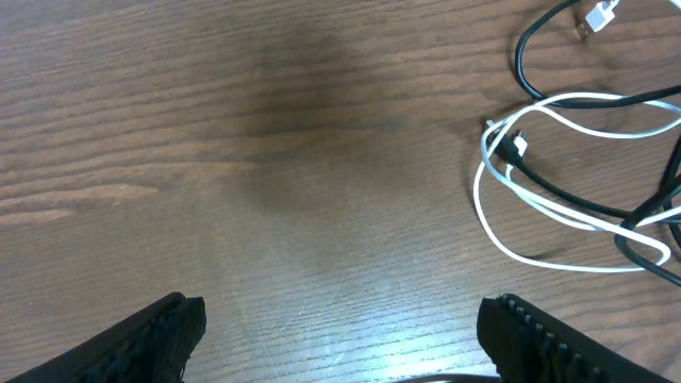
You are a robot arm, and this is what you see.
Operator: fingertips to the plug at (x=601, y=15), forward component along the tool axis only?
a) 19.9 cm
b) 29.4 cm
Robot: a)
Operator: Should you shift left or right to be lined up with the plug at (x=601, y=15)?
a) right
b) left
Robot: a)
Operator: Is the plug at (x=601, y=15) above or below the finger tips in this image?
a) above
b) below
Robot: a)
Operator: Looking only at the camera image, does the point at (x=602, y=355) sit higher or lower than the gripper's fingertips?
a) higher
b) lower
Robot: b)
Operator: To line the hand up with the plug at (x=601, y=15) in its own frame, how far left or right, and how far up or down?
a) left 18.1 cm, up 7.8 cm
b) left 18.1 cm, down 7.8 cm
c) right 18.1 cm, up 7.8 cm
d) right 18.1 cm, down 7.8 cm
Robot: c)
